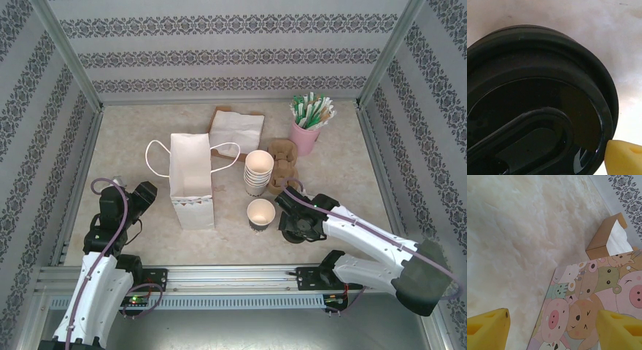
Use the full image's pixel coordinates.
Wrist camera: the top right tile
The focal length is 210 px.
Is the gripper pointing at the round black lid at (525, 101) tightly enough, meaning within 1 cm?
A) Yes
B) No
B
